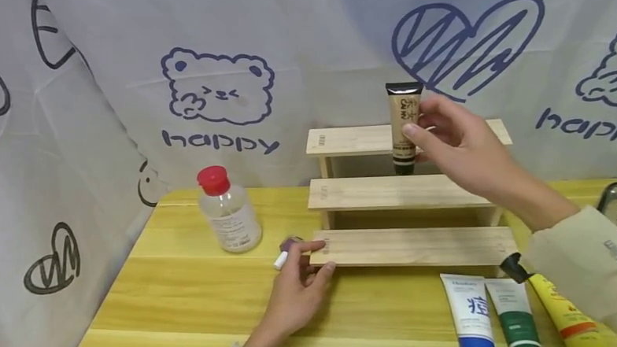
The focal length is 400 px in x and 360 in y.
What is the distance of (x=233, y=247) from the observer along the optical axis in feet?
2.16

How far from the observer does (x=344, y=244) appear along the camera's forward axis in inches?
23.84

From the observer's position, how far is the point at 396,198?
598mm

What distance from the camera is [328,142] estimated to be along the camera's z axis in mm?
613

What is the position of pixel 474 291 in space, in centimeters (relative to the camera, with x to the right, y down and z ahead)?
(23.2, 18.3, 55.0)

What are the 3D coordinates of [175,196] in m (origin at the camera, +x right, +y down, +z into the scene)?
(-0.277, 0.052, 0.832)

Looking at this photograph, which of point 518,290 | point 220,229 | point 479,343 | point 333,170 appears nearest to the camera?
point 479,343

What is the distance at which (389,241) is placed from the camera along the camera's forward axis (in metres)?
0.60

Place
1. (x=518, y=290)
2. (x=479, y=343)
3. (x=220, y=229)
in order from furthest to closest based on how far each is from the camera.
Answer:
1. (x=220, y=229)
2. (x=518, y=290)
3. (x=479, y=343)

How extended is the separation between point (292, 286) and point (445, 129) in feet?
0.98

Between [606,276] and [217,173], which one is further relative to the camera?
[217,173]

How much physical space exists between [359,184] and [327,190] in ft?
0.17

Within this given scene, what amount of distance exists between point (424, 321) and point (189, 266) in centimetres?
38.5

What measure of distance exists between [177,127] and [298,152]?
21.6cm

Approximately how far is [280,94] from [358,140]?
5.76 inches

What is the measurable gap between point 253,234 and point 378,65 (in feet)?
1.17

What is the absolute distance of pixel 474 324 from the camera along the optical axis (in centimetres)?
50.2

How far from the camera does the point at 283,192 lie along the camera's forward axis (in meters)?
0.78

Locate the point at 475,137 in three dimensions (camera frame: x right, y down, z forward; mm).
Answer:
(163, -39, 383)

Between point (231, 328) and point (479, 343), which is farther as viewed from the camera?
point (231, 328)

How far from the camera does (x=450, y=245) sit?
1.873 feet

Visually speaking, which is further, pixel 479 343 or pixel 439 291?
pixel 439 291

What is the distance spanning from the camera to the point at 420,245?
582 mm
